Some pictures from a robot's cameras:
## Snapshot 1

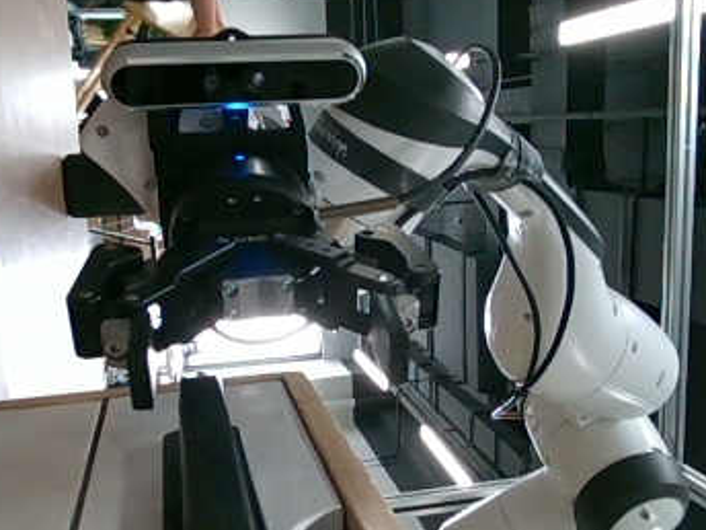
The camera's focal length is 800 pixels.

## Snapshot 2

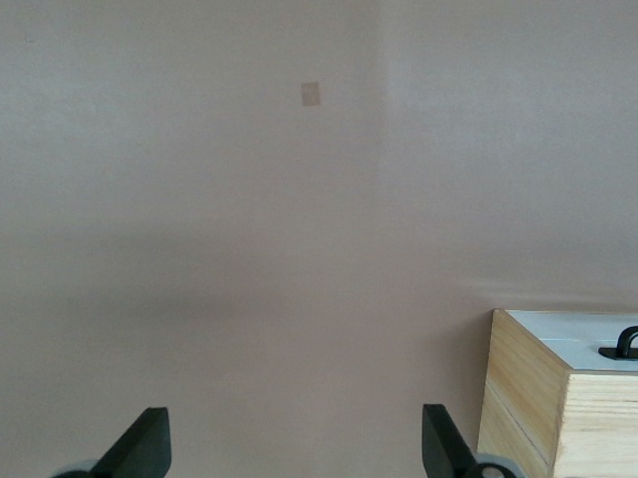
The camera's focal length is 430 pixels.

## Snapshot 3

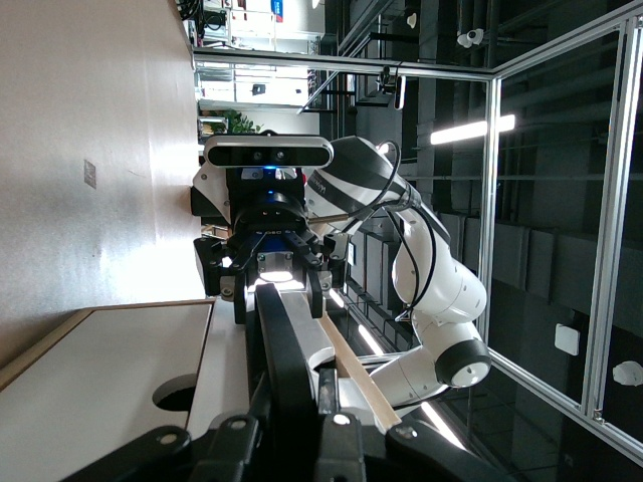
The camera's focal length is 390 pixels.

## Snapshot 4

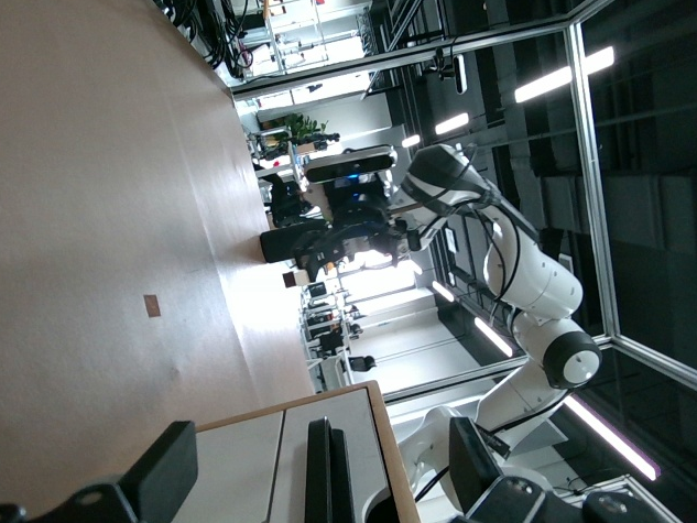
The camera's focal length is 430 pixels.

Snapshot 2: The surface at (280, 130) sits five hundred eighty-five millimetres from the camera.
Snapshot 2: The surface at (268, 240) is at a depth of six hundred twelve millimetres.
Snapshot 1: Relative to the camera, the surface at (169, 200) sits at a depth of three hundred thirty-seven millimetres.
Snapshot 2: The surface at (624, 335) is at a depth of four hundred fifty-six millimetres.
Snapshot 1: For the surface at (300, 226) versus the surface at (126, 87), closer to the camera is the surface at (126, 87).
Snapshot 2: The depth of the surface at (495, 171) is five hundred eighty-eight millimetres.
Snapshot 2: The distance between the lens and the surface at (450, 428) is one hundred twenty-seven millimetres.
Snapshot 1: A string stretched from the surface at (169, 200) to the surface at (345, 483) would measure one hundred forty-nine millimetres.
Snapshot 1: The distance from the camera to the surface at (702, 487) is one thousand five hundred sixty-eight millimetres.
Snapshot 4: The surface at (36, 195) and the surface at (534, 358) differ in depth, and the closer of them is the surface at (36, 195).
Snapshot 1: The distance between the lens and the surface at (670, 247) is one thousand six hundred forty millimetres.
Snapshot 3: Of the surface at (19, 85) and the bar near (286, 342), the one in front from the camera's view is the bar near (286, 342).
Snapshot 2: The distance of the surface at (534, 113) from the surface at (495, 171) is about ninety millimetres.
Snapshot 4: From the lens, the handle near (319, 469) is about two hundred seventy-five millimetres away.
